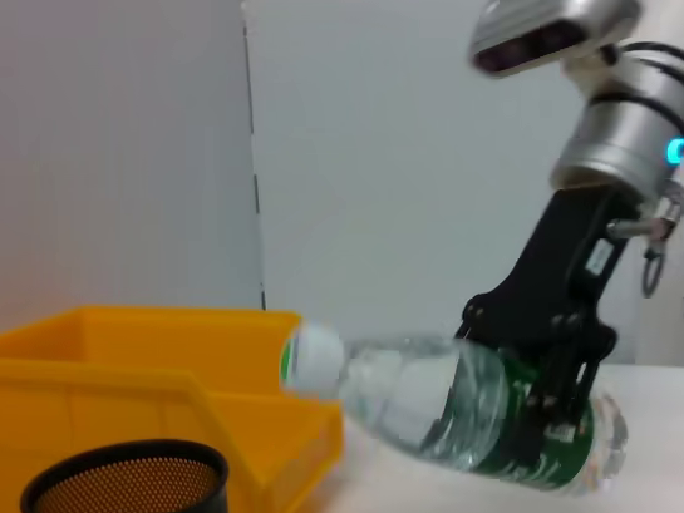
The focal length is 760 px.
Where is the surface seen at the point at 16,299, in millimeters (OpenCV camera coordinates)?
(-224, 29, 528)

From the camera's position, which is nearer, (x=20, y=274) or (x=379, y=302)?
(x=20, y=274)

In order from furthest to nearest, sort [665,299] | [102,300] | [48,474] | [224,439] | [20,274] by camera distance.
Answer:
[665,299]
[102,300]
[20,274]
[224,439]
[48,474]

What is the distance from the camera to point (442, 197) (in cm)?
81.0

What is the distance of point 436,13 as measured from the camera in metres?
0.782

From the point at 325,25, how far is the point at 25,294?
442 mm

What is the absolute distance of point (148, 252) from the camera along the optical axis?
675 millimetres

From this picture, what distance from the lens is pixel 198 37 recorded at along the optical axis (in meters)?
0.753

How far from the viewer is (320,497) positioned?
515 millimetres

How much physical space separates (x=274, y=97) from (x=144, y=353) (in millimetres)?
384

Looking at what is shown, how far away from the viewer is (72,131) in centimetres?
57.9

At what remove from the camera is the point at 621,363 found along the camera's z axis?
0.787 metres

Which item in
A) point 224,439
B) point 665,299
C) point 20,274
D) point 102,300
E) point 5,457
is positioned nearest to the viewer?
point 224,439

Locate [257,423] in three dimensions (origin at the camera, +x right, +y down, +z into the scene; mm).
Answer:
(-59, 117, 533)

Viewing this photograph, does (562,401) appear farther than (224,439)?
No

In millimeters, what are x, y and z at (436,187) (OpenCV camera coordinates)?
(100, -73, 810)

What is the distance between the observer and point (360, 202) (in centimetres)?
83.8

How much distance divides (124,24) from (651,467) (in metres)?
0.532

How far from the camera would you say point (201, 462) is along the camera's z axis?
0.343 meters

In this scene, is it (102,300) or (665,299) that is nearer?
(102,300)

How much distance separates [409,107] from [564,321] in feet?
1.590

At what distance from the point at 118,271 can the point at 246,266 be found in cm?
23.5
